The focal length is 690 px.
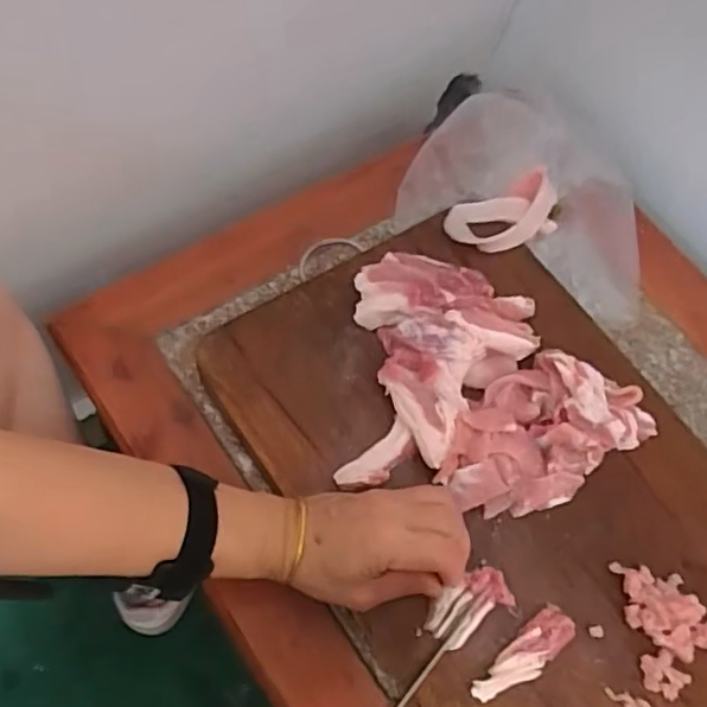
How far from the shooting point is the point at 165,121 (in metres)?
0.659

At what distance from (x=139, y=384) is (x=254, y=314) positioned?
0.114 m

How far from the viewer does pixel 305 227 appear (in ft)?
2.303

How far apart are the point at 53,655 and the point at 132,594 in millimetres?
235

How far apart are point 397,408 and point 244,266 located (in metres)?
0.229

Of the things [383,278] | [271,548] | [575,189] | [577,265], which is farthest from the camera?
[575,189]

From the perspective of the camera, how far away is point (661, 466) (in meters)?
0.541

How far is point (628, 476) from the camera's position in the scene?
1.747 ft

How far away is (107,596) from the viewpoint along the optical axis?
0.878 meters

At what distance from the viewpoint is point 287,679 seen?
0.466 m

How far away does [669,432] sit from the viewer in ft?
1.815

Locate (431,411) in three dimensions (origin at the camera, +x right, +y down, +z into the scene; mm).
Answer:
(56, 44, 514)

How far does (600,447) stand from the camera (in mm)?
520

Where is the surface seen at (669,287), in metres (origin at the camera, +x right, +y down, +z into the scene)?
(0.292, -0.057, 0.685)

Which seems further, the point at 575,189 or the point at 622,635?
the point at 575,189

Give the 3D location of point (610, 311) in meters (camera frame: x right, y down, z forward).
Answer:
(0.225, -0.034, 0.641)

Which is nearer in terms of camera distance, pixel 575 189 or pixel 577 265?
pixel 577 265

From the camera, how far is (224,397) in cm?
53.9

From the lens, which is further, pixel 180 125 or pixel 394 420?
pixel 180 125

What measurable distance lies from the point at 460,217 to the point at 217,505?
1.238 ft

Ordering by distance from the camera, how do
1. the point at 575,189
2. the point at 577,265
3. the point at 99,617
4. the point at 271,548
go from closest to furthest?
the point at 271,548, the point at 577,265, the point at 575,189, the point at 99,617

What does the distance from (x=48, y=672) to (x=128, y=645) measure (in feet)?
0.355

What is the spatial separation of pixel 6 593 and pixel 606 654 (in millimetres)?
735
